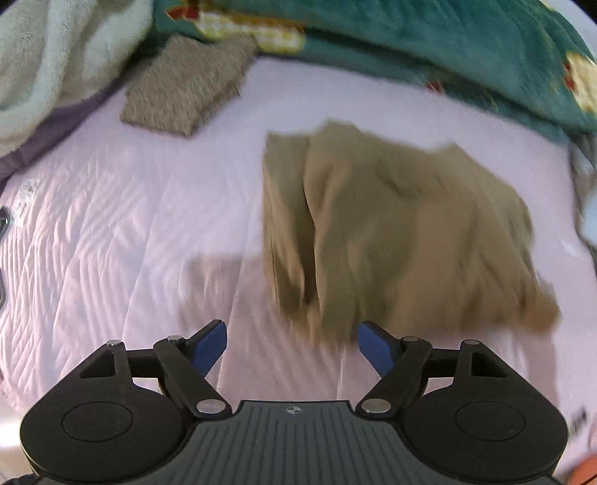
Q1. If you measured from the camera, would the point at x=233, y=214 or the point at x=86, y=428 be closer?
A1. the point at x=86, y=428

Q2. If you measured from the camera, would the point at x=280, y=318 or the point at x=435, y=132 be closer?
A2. the point at x=280, y=318

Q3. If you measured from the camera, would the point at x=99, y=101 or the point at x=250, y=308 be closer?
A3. the point at x=250, y=308

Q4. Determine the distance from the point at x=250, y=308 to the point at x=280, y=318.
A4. 36 millimetres

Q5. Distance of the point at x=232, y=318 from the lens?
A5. 310 millimetres

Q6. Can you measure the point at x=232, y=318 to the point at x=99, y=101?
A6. 505 millimetres

